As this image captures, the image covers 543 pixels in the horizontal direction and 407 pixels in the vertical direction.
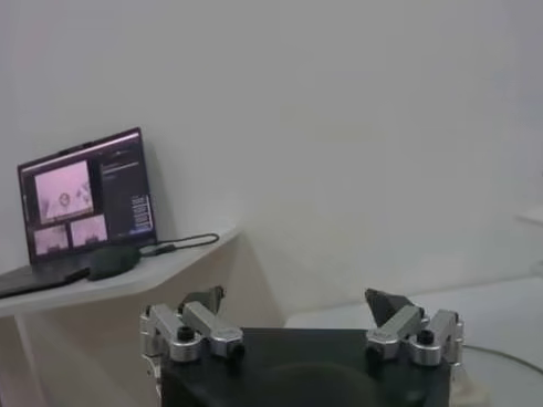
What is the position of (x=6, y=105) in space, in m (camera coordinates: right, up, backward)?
(-0.668, 0.246, -0.927)

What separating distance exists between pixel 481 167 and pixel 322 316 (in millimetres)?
400

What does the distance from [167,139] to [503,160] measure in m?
0.67

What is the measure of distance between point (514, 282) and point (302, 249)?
1.268 ft

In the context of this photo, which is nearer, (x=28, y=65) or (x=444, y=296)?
(x=444, y=296)

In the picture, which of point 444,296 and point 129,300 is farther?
point 129,300

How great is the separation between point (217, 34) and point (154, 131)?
0.812 feet

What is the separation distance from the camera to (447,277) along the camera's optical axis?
26.41 inches

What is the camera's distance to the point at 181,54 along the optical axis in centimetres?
77.7

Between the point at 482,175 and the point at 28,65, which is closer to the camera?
the point at 482,175

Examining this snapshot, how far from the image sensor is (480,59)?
615 mm

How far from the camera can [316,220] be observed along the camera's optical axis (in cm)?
73.3

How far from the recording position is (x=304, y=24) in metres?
0.69

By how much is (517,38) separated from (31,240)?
109.7 centimetres

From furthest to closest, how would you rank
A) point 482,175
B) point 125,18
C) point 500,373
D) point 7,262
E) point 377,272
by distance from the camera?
point 7,262 > point 125,18 > point 377,272 > point 482,175 > point 500,373

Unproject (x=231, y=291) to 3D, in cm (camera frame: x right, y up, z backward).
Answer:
(-8.7, -19.4, -80.6)

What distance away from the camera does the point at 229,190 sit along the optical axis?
78.1 cm

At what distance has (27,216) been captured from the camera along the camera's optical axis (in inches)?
35.13

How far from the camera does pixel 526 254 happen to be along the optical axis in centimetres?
62.8

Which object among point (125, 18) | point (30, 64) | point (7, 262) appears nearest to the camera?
point (125, 18)

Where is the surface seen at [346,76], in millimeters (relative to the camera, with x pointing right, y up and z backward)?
(143, 239, -684)

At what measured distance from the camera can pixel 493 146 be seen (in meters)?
0.62
